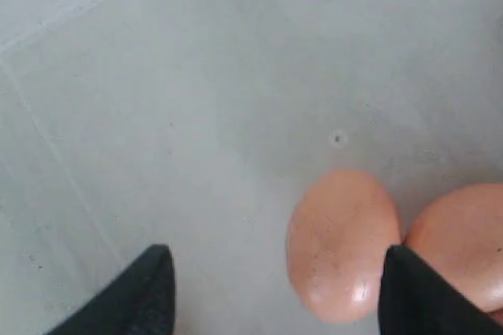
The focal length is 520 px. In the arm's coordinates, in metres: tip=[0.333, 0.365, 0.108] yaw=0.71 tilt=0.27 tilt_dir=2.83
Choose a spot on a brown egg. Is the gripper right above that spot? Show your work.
Brown egg: at (343, 228)
Spot straight below the gripper: (304, 209)
Error right in the image ≈ 0.014 m
Error up in the image ≈ -0.003 m
Image right, in the arm's axes = (cos(yaw), sin(yaw)) = (cos(0.71), sin(0.71)) = (0.758, 0.652)
Image up, in the arm's axes = (-sin(yaw), cos(yaw)) = (-0.652, 0.758)
Move = error right × image right + error up × image up = 0.014 × (0.758, 0.652) + (-0.003) × (-0.652, 0.758) = (0.013, 0.007) m
Target = tip + move = (0.333, 0.365) + (0.013, 0.007) = (0.346, 0.372) m
Distance to move = √(0.013² + 0.007²) = 0.015 m
Lined up (within 0.02 m)? 0.015 < 0.02, so yes
